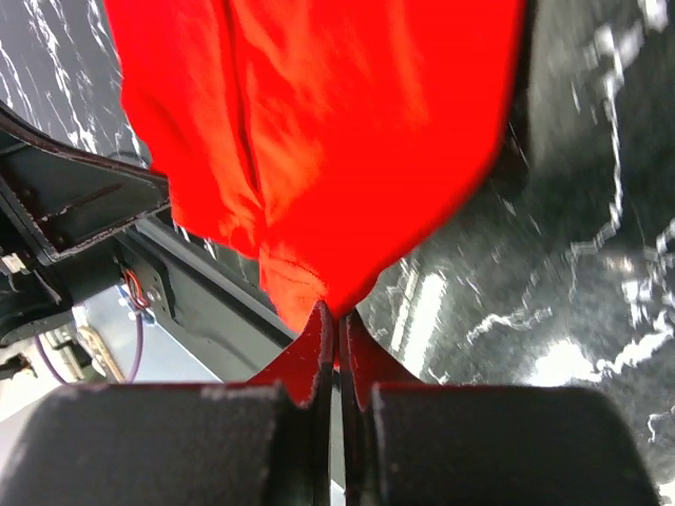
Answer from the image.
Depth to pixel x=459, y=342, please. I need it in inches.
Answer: 7.5 inches
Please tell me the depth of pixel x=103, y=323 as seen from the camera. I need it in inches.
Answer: 26.8 inches
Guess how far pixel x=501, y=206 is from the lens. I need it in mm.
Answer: 147 millimetres
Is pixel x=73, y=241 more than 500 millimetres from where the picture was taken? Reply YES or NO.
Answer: NO
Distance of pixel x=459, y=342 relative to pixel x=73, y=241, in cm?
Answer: 21.8 centimetres
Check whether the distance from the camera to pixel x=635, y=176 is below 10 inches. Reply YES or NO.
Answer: YES
